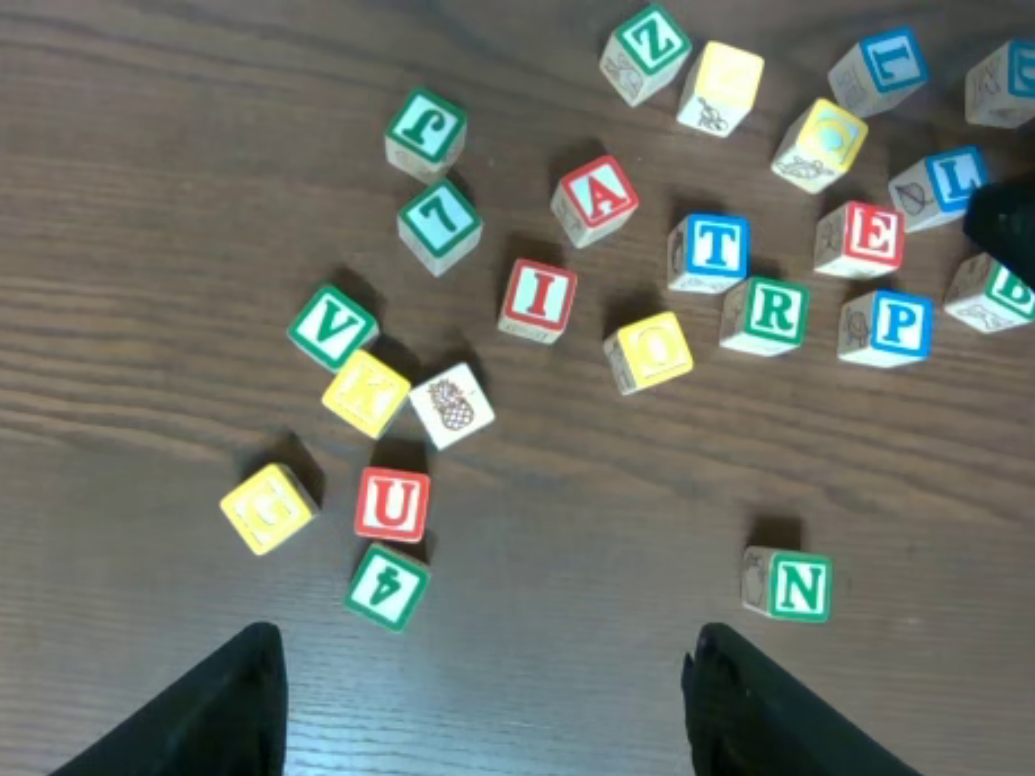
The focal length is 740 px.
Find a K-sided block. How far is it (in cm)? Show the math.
Pixel: (885, 339)
Edge pixels: (886, 292), (886, 366)
Size in the image = 366 - 292 = 74 px
Actual size ≈ 3.6 cm
Distance from the camera = focal length · actual size / size in the image = 740 · 3.6 / 74 = 36.0 cm
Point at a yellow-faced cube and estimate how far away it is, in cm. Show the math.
Pixel: (368, 391)
Edge pixels: (338, 373), (395, 413)
Size in the image = √((395 - 338)² + (413 - 373)²) = 70 px
Actual size ≈ 3.2 cm
Distance from the camera = focal length · actual size / size in the image = 740 · 3.2 / 70 = 33.8 cm
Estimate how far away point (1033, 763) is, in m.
0.37
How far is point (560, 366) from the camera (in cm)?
37.2
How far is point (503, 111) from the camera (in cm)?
38.2
